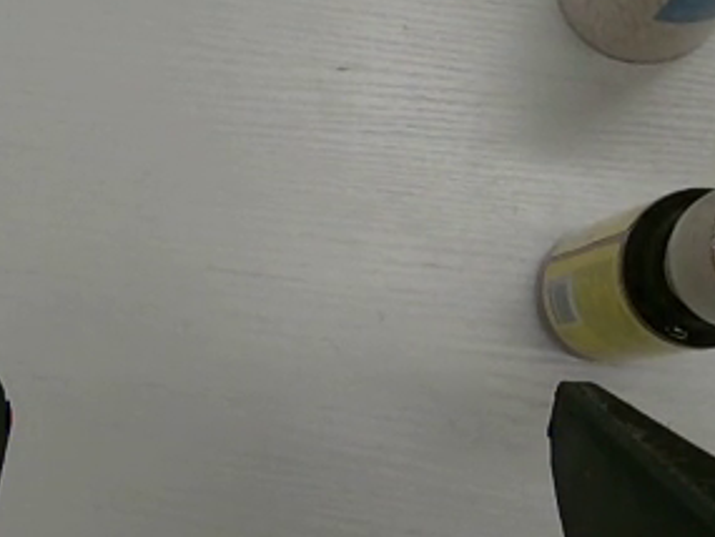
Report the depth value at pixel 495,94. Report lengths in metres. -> ~0.337 m
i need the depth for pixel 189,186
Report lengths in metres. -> ~0.336 m
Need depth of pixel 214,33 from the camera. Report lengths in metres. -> ~0.341 m
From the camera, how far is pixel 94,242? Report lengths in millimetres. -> ~335 mm
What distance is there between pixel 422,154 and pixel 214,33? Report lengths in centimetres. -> ~8.3 cm
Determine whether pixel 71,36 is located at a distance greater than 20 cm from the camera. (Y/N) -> Y
